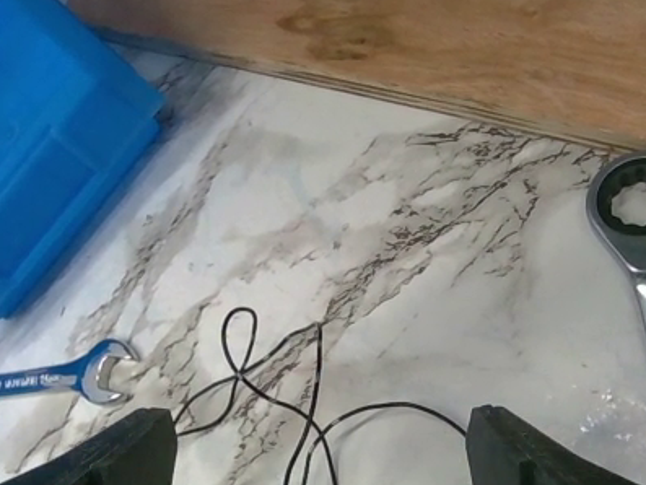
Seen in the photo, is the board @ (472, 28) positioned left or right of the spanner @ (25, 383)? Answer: right
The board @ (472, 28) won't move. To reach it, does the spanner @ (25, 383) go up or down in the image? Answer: up
